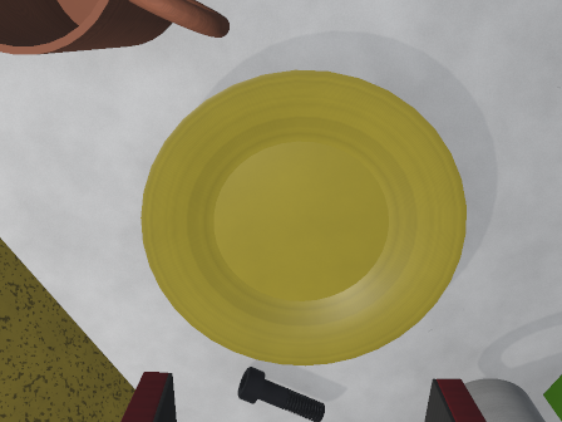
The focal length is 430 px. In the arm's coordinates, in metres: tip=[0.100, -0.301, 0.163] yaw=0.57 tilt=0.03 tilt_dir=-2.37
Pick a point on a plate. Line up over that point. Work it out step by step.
Plate: at (304, 217)
Where the gripper would land: (295, 219)
Offset right in the picture ≈ 0.006 m
Offset up in the picture ≈ 0.001 m
Picture right, in the arm's axes = (cos(yaw), sin(yaw)) = (cos(0.57), sin(0.57)) = (0.842, 0.540)
Picture up, in the arm's axes = (-sin(yaw), cos(yaw)) = (-0.540, 0.842)
Move = offset right × picture right + offset up × picture up = 0.006 × (0.842, 0.540) + 0.001 × (-0.540, 0.842) = (0.005, 0.004) m
Goal = tip + move = (0.100, -0.301) + (0.005, 0.004) = (0.105, -0.297) m
Distance to move = √(0.005² + 0.004²) = 0.006 m
Lined up to begin with (within 0.02 m)? 0.006 < 0.02, so yes
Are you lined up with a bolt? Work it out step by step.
Bolt: at (277, 396)
Where the gripper would land: (295, 219)
Offset right in the picture ≈ -0.009 m
Offset up in the picture ≈ -0.143 m
Picture right, in the arm's axes = (cos(yaw), sin(yaw)) = (cos(0.57), sin(0.57)) = (0.842, 0.540)
Picture up, in the arm's axes = (-sin(yaw), cos(yaw)) = (-0.540, 0.842)
Move = offset right × picture right + offset up × picture up = -0.009 × (0.842, 0.540) + (-0.143) × (-0.540, 0.842) = (0.070, -0.125) m
Goal = tip + move = (0.100, -0.301) + (0.070, -0.125) = (0.170, -0.426) m
Distance to move = √(0.070² + (-0.125)²) = 0.143 m
Lined up (within 0.02 m)? 0.143 ≥ 0.02, so no
